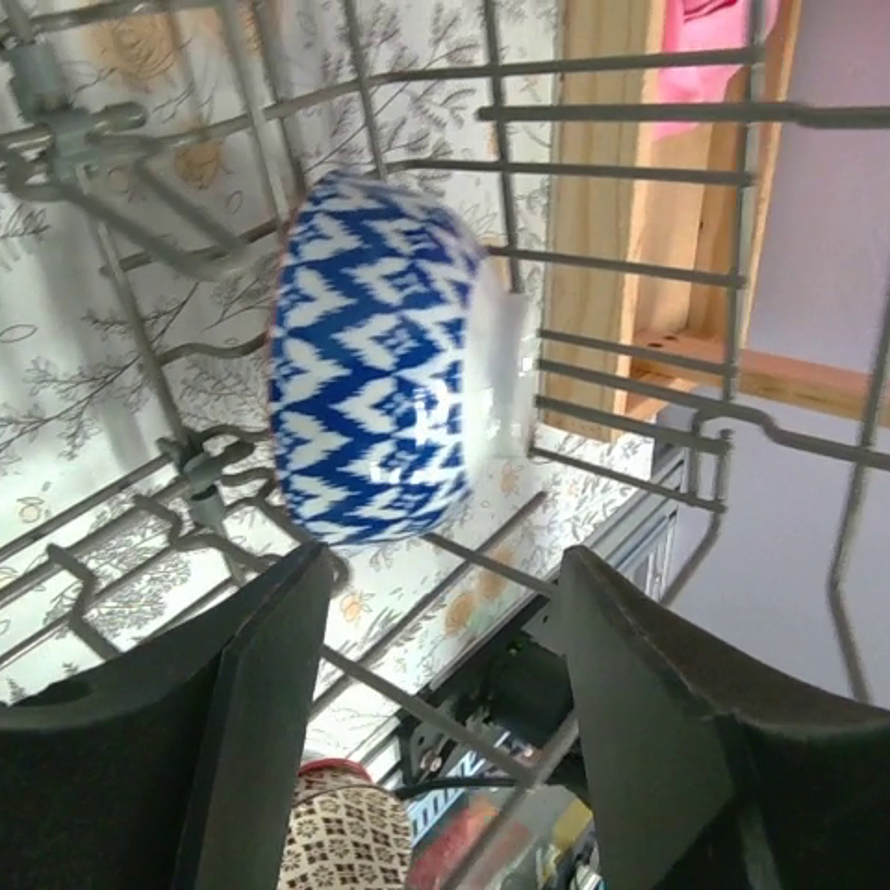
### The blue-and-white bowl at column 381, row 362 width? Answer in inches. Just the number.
2.6

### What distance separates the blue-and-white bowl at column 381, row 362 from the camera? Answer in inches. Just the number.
6.9

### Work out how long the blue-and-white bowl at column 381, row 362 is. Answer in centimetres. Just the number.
9.7

